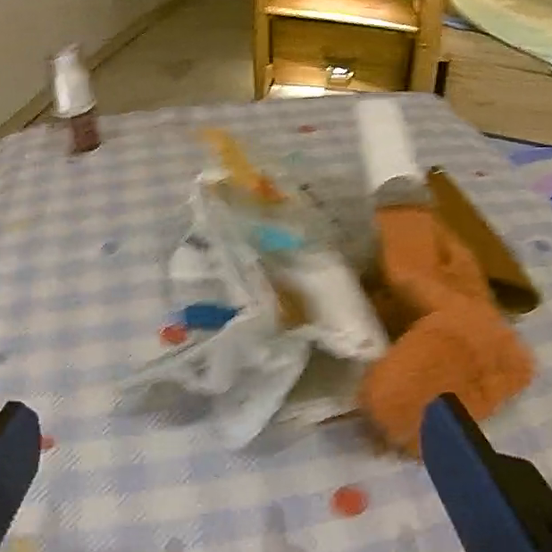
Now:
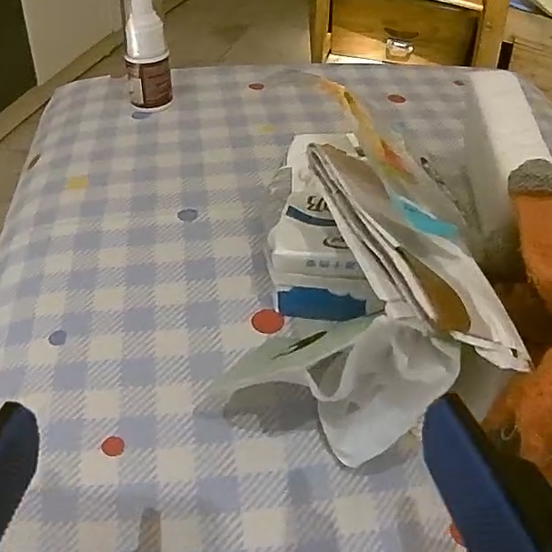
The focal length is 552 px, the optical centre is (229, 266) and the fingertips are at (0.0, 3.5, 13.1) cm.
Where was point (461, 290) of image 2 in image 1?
[317, 294]
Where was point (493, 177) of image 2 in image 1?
[368, 195]
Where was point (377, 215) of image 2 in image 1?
[248, 237]
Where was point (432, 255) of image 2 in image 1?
[294, 267]
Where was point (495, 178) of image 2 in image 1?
[369, 195]
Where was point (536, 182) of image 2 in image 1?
[395, 197]
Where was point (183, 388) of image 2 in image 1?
[102, 392]
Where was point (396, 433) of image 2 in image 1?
[265, 418]
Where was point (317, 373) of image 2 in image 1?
[195, 371]
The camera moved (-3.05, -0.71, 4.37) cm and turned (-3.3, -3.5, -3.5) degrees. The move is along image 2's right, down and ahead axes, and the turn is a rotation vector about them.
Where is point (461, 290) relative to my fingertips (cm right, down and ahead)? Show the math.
In image 1: (317, 294)
Lens distortion: too large to triangulate
Depth by eye ≈ 17.1 cm
Right of the camera ≈ 7.7 cm
Down from the camera ≈ 0.8 cm
From the fingertips = (right, down, depth) - fingertips = (7.7, 0.8, 17.1) - (0.0, 3.5, 13.1) = (7.7, -2.7, 4.0) cm
Between the fingers? no
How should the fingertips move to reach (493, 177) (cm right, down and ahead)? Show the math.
In image 1: (368, 195)
Lens distortion: too large to triangulate
Depth by eye ≈ 24.5 cm
Right of the camera ≈ 12.9 cm
Down from the camera ≈ -4.4 cm
From the fingertips = (right, down, depth) - fingertips = (12.9, -4.4, 24.5) - (0.0, 3.5, 13.1) = (12.9, -7.9, 11.4) cm
Between the fingers? no
